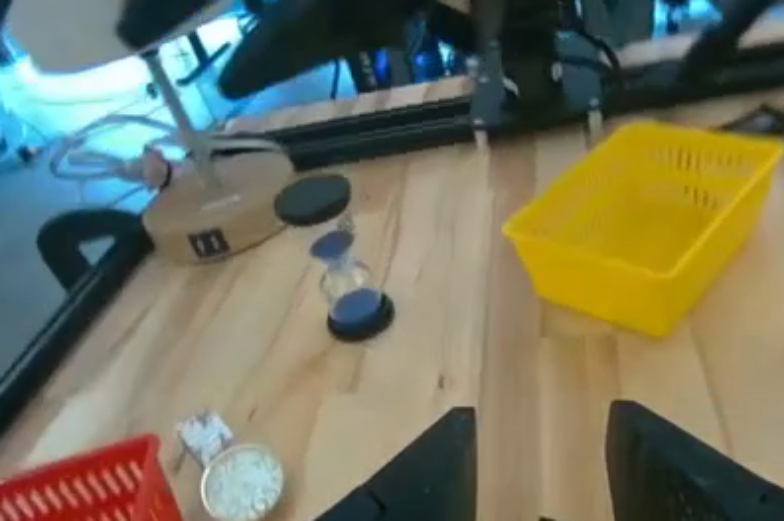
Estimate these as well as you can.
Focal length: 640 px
How far laterally do the gripper fingers have to travel to be aligned with the basket seen at (628, 235)? Tell me briefly.
Roughly 86 mm to the right.

Distance from the jaw tips to the basket seen at (628, 235) along the approach axis? Tell me briefly.
345 mm.

